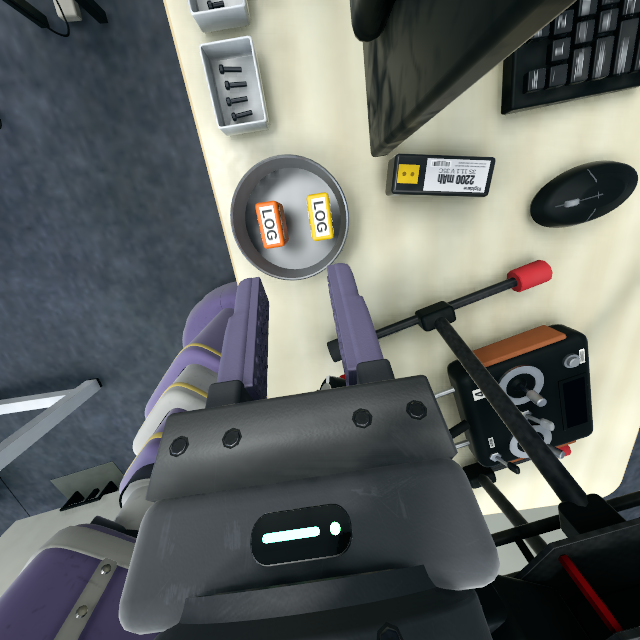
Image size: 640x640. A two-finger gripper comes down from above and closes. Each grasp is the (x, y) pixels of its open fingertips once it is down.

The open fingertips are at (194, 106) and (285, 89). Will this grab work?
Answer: Yes

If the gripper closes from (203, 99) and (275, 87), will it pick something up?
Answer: Yes

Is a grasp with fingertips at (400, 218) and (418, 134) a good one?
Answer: Yes

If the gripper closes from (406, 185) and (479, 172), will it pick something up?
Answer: No

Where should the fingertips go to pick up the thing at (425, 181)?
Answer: [[429, 207], [438, 147]]

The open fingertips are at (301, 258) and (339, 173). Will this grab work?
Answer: No

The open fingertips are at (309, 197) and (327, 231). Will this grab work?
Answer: No

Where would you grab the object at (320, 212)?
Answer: [[298, 220], [339, 215]]

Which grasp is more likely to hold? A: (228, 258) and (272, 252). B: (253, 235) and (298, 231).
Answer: B

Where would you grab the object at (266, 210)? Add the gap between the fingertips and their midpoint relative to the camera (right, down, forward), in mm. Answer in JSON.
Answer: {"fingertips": [[253, 227], [295, 221]], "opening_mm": 43, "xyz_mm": [-46, -96, 273]}

